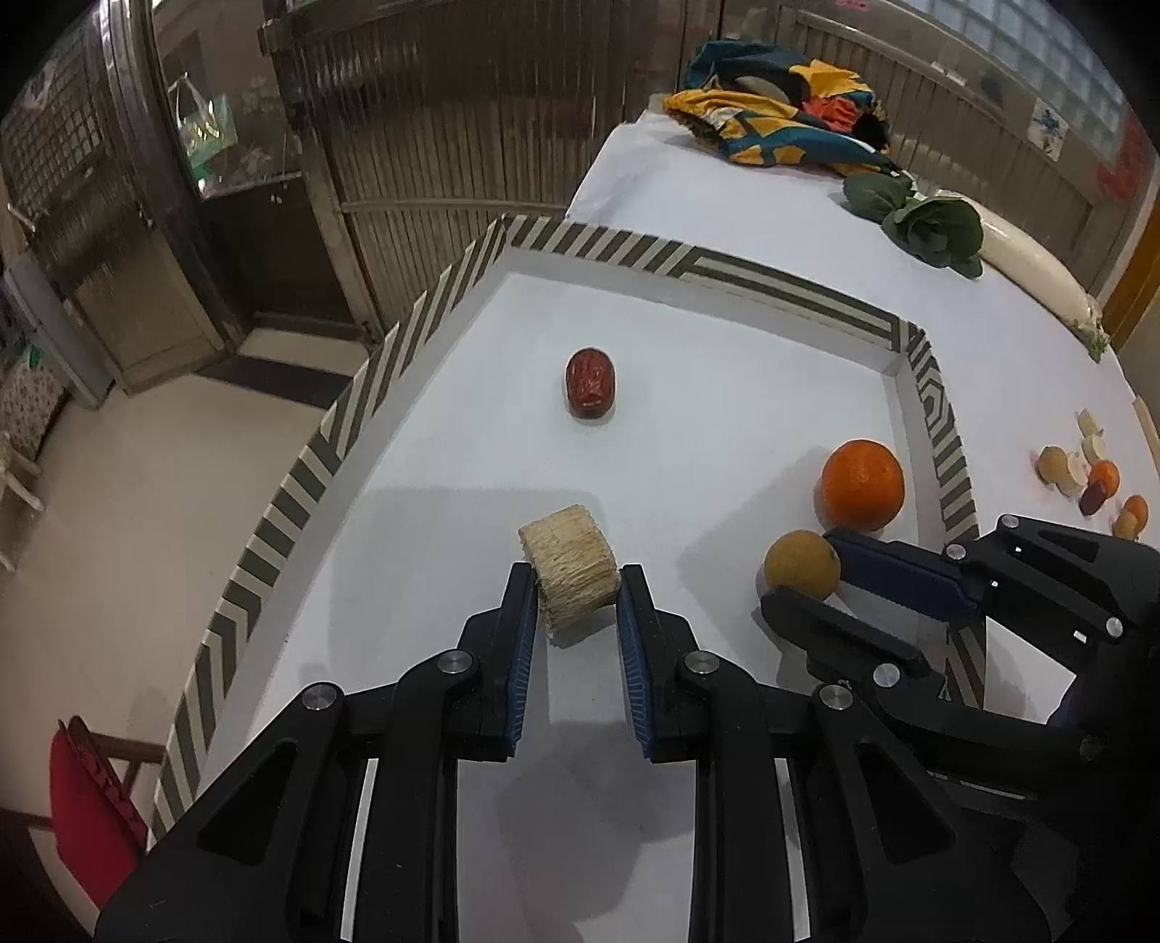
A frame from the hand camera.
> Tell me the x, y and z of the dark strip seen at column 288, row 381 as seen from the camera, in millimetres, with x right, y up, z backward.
(-963, 313, -1260)
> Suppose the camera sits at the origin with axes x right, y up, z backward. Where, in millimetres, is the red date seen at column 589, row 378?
(6, 36, -166)
